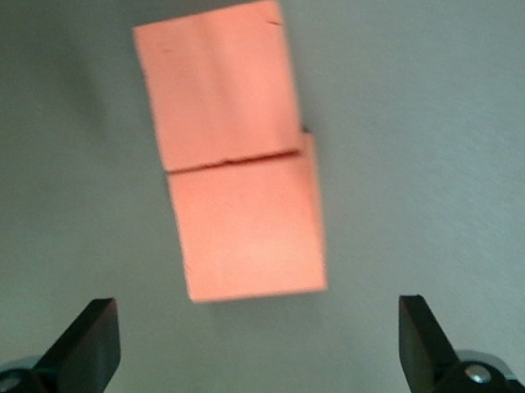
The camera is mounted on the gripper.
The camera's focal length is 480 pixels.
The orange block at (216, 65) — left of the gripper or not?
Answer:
yes
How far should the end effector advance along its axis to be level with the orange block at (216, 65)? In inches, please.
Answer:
1.5 in
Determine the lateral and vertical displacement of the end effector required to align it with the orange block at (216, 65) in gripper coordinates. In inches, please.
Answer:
left 0.7 in, then up 3.2 in
